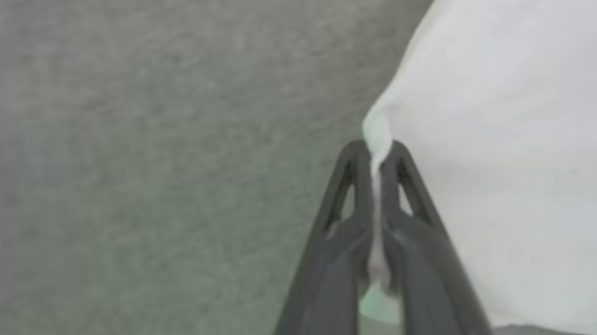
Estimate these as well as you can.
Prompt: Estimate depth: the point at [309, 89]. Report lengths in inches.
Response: 4.9

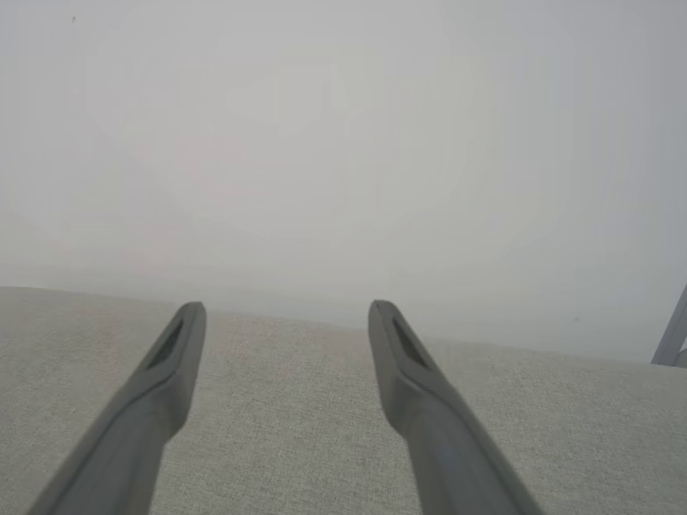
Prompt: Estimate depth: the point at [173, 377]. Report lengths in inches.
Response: 3.2

